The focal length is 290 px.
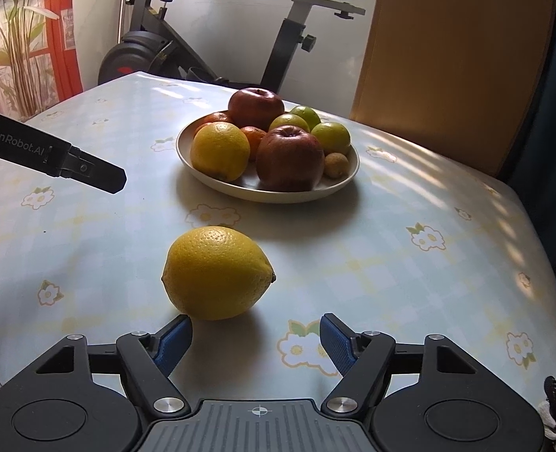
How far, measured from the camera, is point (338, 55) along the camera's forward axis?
964mm

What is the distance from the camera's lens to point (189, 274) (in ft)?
0.485

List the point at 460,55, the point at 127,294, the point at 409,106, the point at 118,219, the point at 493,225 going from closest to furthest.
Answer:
the point at 127,294 → the point at 118,219 → the point at 493,225 → the point at 460,55 → the point at 409,106

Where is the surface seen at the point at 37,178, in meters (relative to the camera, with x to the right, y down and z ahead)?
(-0.286, -0.064, 0.264)

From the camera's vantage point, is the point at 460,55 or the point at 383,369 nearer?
the point at 383,369

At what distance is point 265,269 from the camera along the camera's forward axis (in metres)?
0.168

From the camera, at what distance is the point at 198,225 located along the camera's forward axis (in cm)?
24.1

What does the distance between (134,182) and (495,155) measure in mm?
592

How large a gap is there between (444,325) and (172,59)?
42.67 inches

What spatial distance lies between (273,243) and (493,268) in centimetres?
23.7

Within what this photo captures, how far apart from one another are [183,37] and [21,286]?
4.325ft

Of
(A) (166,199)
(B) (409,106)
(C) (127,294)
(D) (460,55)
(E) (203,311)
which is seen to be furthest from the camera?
(B) (409,106)

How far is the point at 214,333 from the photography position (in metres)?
0.172

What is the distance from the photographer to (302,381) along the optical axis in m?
0.156

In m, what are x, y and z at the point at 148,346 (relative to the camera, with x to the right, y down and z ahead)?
(-0.043, 0.039, 0.085)

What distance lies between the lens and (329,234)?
25.3 cm

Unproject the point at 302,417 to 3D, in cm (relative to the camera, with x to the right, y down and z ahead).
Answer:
(0.6, 3.9, 5.1)

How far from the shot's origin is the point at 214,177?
0.253 metres

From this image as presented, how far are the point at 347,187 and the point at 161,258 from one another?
204 mm

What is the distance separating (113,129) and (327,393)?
0.412 m

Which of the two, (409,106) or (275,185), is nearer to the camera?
(275,185)

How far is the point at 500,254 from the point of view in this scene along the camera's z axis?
10.73 inches

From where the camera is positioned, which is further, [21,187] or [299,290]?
[21,187]
